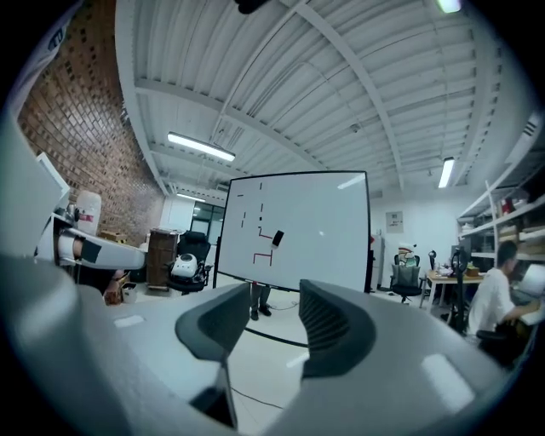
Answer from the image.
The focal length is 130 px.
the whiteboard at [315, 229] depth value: 0.87 m.
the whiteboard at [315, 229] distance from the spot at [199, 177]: 3.85 m.
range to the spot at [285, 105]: 1.44 m.
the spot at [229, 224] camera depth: 1.12 m.
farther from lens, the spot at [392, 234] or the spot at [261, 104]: The spot at [392, 234].
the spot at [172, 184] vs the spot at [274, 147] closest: The spot at [274, 147].
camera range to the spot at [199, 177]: 3.47 m.
